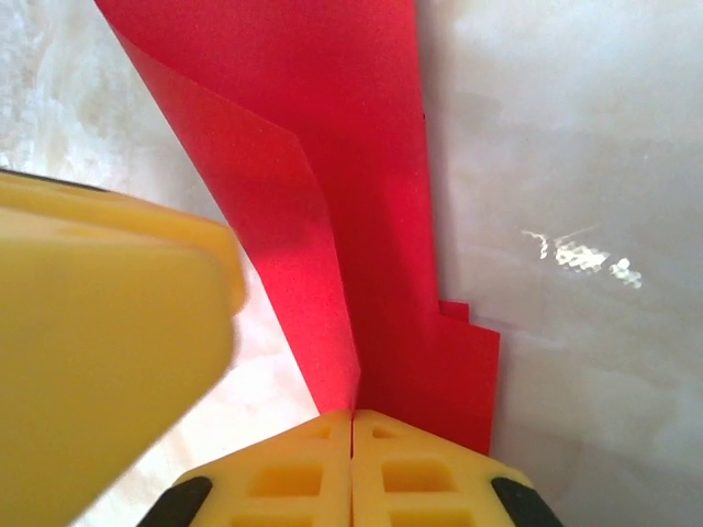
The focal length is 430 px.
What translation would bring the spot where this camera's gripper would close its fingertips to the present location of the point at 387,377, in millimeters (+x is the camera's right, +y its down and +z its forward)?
(7, -12, 1)

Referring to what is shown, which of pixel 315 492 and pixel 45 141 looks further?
pixel 45 141

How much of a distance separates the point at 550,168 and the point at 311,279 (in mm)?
56

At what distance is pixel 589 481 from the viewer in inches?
2.91

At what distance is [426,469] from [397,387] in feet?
0.079

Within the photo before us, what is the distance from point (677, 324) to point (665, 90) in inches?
1.42

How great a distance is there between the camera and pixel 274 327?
12.0cm

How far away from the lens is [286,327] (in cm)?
11.0

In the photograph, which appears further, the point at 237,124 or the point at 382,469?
the point at 237,124

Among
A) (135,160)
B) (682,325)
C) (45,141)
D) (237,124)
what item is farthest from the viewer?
(45,141)

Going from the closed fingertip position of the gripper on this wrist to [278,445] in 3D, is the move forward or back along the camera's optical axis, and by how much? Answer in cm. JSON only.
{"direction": "back", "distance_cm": 2.0}

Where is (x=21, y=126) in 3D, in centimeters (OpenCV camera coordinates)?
(-18.7, -8.0, 24.1)

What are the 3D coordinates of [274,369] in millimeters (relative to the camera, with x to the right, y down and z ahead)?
(-22, 28, 121)

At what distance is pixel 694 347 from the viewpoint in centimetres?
6.5

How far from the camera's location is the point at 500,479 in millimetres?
62

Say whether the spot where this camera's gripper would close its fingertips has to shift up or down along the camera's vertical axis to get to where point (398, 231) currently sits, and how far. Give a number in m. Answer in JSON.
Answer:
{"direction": "up", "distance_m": 0.043}

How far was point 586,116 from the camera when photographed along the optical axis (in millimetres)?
72

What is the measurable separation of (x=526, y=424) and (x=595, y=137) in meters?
0.052

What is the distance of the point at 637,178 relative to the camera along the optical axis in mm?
68

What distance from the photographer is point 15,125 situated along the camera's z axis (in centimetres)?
24.8

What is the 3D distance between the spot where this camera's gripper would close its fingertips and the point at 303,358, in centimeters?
2.3

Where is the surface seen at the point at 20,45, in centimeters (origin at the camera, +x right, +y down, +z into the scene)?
(-18.4, -12.3, 23.7)

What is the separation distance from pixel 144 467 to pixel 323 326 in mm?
122

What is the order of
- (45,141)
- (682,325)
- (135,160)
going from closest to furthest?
1. (682,325)
2. (135,160)
3. (45,141)

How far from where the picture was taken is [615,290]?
0.231 feet

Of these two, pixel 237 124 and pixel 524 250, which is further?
pixel 237 124

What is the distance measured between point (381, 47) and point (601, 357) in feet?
0.238
